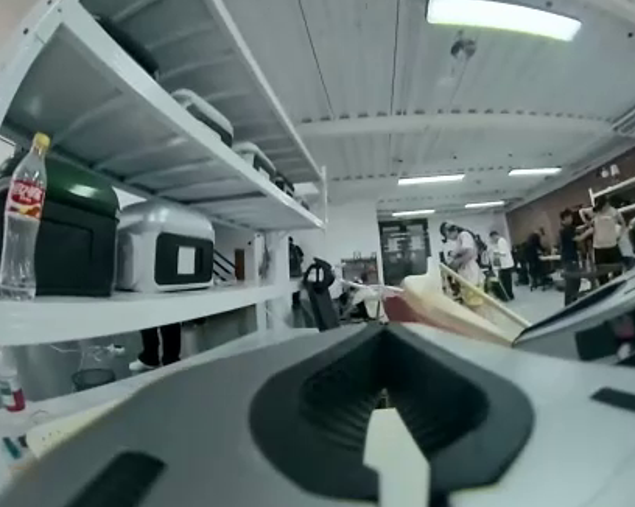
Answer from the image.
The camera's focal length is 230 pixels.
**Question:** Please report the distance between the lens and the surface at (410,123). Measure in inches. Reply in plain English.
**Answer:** The distance from the camera to the surface at (410,123) is 93.2 in.

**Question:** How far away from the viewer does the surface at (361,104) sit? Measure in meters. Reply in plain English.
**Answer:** Measured from the camera, the surface at (361,104) is 2.286 m away.

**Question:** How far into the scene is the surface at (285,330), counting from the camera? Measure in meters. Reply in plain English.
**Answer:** The estimated depth of the surface at (285,330) from the camera is 2.000 m.

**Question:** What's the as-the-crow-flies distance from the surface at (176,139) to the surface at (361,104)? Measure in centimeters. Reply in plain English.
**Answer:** The distance separating the surface at (176,139) and the surface at (361,104) is roughly 234.4 cm.

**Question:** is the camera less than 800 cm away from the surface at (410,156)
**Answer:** yes

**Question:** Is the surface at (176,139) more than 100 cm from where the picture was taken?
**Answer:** no

